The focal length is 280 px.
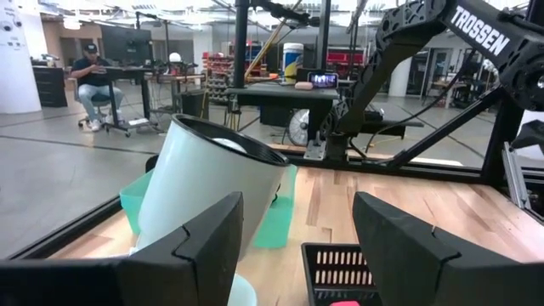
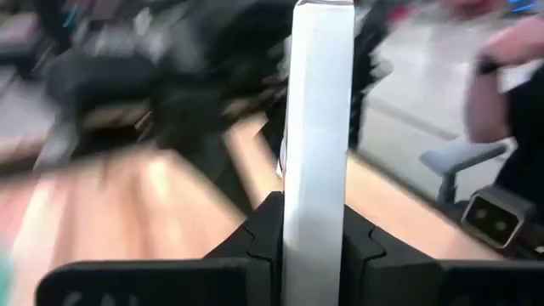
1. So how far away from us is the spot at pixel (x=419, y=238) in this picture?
approximately 33.4 cm
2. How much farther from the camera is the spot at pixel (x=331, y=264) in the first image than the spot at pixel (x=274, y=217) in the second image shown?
25.2 cm
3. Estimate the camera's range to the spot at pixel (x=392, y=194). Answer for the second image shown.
approximately 40.9 cm
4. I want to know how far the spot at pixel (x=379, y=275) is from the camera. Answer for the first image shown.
approximately 8.5 cm
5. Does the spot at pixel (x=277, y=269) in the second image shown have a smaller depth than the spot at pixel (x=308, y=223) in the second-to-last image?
yes
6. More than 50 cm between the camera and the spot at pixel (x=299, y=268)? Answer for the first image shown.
no
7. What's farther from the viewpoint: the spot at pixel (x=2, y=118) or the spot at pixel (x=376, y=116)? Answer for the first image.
the spot at pixel (x=2, y=118)
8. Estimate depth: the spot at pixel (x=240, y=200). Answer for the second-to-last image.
approximately 9.7 cm
